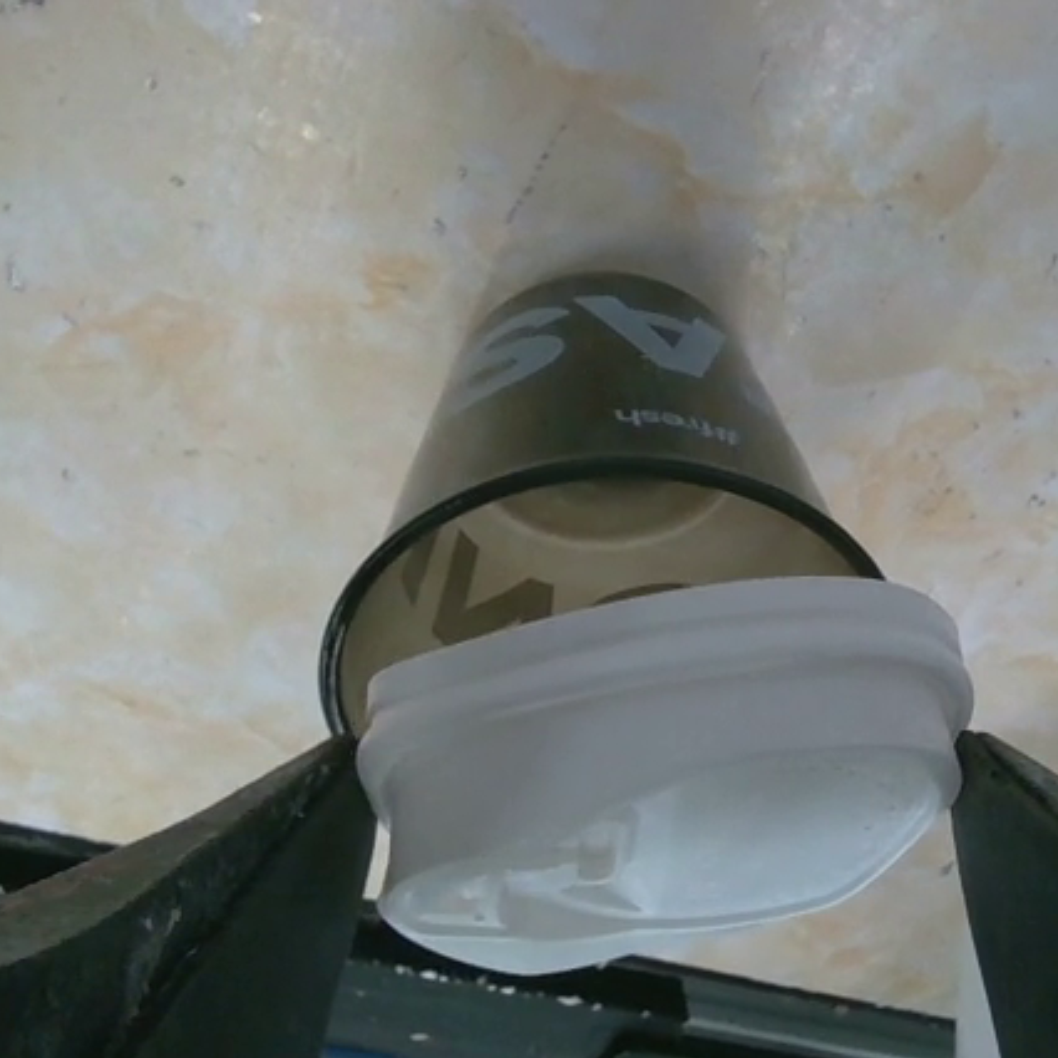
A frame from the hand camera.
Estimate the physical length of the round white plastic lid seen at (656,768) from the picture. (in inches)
2.8 in
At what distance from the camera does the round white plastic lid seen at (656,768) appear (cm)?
11.9 cm
